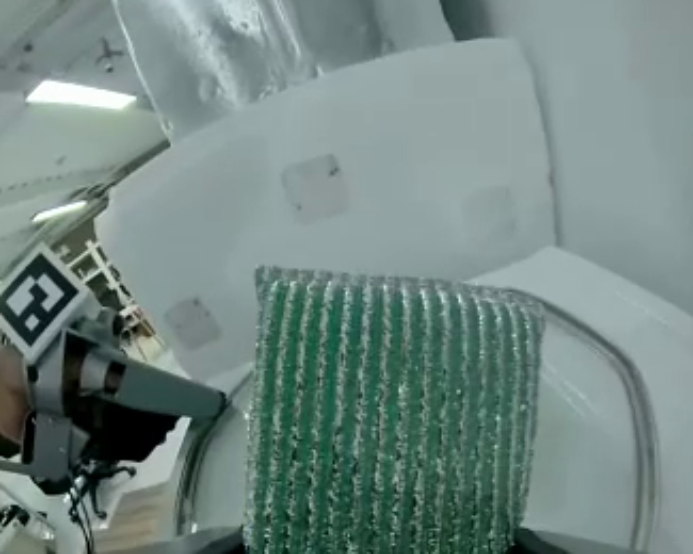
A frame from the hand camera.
[request] Which of the spot at (585, 111) and the spot at (510, 312) is the camera farther from?
A: the spot at (510, 312)
B: the spot at (585, 111)
[reply] B
[request] Say which is more distant from the camera: the spot at (248, 88) or the spot at (299, 299).
A: the spot at (299, 299)
B: the spot at (248, 88)
[reply] B
[request] Estimate the distance from the camera to the spot at (114, 508).
A: 160.6 cm
B: 298.2 cm
[reply] A
